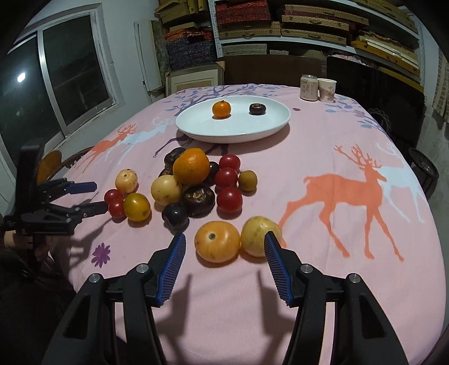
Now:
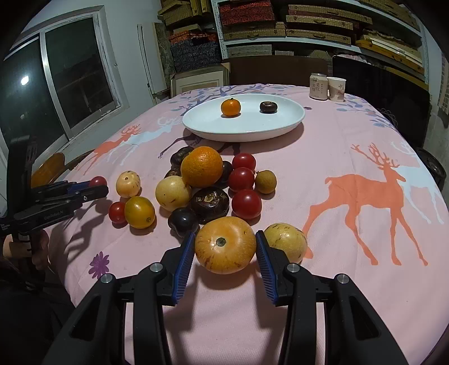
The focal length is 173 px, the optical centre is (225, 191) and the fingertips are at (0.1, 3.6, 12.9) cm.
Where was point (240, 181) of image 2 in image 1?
[225, 180]
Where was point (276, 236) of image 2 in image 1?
[257, 226]
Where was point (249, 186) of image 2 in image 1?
[233, 184]
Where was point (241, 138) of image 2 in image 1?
[229, 140]
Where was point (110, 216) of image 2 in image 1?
[110, 212]
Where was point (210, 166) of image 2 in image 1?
[197, 167]
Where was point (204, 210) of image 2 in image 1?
[193, 205]
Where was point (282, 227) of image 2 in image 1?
[262, 218]
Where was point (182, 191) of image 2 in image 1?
[174, 188]
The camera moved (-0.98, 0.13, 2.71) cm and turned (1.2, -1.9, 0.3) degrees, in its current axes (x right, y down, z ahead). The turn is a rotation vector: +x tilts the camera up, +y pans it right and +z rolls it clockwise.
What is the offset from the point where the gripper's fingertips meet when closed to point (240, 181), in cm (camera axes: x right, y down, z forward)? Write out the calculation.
In image 1: (225, 180)
Lens distortion: small
With the camera's turn undone = (225, 180) rotated by (-1.2, 1.9, -0.3) degrees = (231, 184)
Parallax in x = 231 - 240 = -9 px, too small to triangulate
Depth: about 18.9 cm
Right of the camera = (x - centre x) * depth / focal length = (240 - 225) * 18.9 / 173 = 1.6 cm
Down from the camera = (y - centre y) * depth / focal length = (181 - 191) * 18.9 / 173 = -1.1 cm
From the fingertips = (right, down, depth) - fingertips = (1.6, -1.1, 18.9) - (0.1, 3.6, 12.9) = (1.5, -4.7, 6.0) cm
Would the fingertips close on that exact spot? no
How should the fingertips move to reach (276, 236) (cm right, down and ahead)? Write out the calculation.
In image 1: (257, 226)
Lens distortion: too large to triangulate
Depth: about 12.0 cm
Right of the camera: about 3.7 cm
Down from the camera: about 3.3 cm
From the fingertips = (right, down, depth) - fingertips = (3.7, 3.3, 12.0) - (0.1, 3.6, 12.9) = (3.6, -0.3, -0.9) cm
Would the fingertips close on that exact spot? maybe
